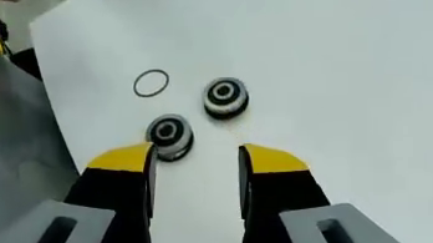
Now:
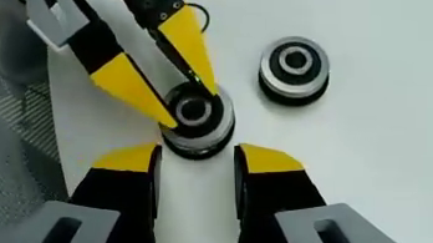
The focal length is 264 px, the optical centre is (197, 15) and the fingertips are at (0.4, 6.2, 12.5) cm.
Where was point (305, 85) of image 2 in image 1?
[231, 104]
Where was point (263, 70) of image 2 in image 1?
[205, 100]
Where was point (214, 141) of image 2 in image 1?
[179, 147]
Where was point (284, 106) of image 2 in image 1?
[221, 119]
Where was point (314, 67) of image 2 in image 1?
[235, 93]
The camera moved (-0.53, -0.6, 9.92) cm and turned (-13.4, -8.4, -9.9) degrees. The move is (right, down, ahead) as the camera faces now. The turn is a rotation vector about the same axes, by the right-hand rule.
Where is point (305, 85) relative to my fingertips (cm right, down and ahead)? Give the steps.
Match in image 1: (231, 104)
Lens distortion: too large to triangulate
Estimated depth ≈ 13.2 cm
Right of the camera ≈ 5.9 cm
Down from the camera ≈ 3.8 cm
From the fingertips = (right, down, depth) − fingertips = (5.9, 3.8, 13.2) − (0.4, 6.2, 12.5) = (5.5, -2.4, 0.7) cm
Between the fingers? no
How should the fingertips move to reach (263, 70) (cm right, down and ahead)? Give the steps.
Match in image 1: (205, 100)
Lens distortion: too large to triangulate
Estimated depth ≈ 14.6 cm
Right of the camera ≈ 3.8 cm
Down from the camera ≈ 3.2 cm
From the fingertips = (right, down, depth) − fingertips = (3.8, 3.2, 14.6) − (0.4, 6.2, 12.5) = (3.4, -3.0, 2.1) cm
Between the fingers? no
